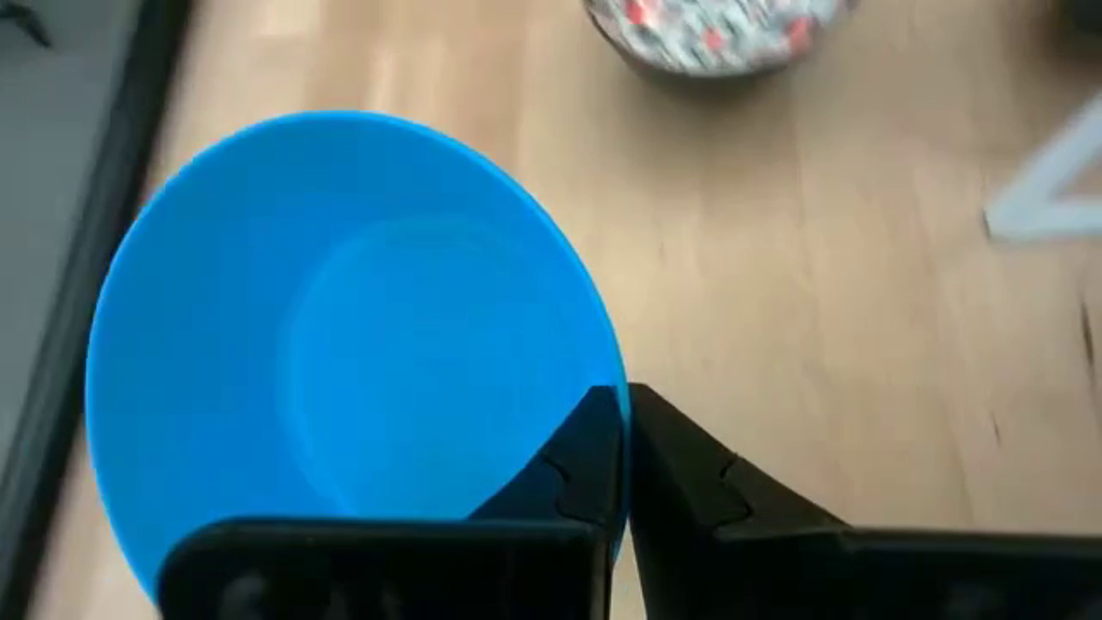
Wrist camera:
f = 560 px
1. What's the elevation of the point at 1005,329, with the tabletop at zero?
0 mm.
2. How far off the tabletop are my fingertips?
146 mm.
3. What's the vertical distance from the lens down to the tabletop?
256 mm.
